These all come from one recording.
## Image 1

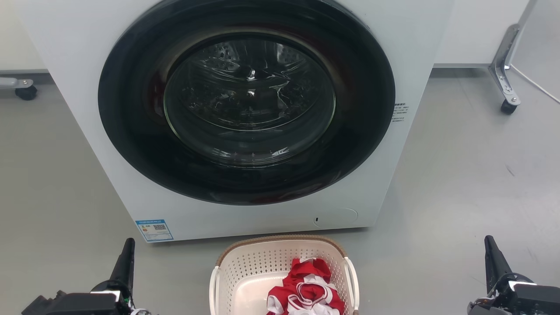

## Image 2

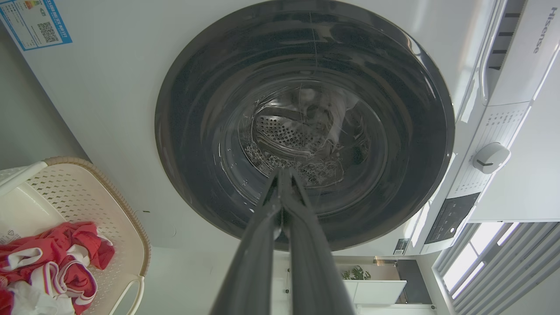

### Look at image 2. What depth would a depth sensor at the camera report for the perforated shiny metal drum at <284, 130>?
around 42.6 cm

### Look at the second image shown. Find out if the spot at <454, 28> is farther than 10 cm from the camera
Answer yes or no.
yes

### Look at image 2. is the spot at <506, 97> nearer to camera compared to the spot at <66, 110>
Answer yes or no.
yes

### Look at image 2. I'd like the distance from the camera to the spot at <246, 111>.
around 38.0 cm

